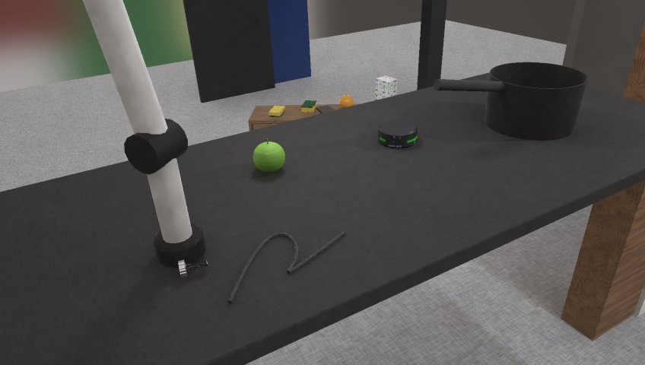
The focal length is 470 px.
Q1. Compute the depth of the spot at pixel (144,73) in camera coordinates. Use a full sentence.
A1. The camera is separated from the spot at pixel (144,73) by 23 in.

Q2. Compute the depth of the can @ (397,134) in camera coordinates. Use a full sentence.
A2. The camera is separated from the can @ (397,134) by 39 in.

Q3. Compute the depth of the bolt @ (190,267) in camera coordinates. Use a full sentence.
A3. The camera is separated from the bolt @ (190,267) by 26 in.

Q4. Compute the depth of the pot @ (528,103) in camera coordinates. Use a full sentence.
A4. The camera is separated from the pot @ (528,103) by 38 in.

Q5. Compute the depth of the spot at pixel (397,322) in camera coordinates. Use a full sentence.
A5. The camera is separated from the spot at pixel (397,322) by 69 in.

Q6. Compute the depth of the spot at pixel (558,345) in camera coordinates. Use a full sentence.
A6. The camera is separated from the spot at pixel (558,345) by 64 in.

Q7. For this image, determine the depth of the spot at pixel (605,244). Use a full sentence.
A7. From where the picture was taken, the spot at pixel (605,244) is about 58 in away.

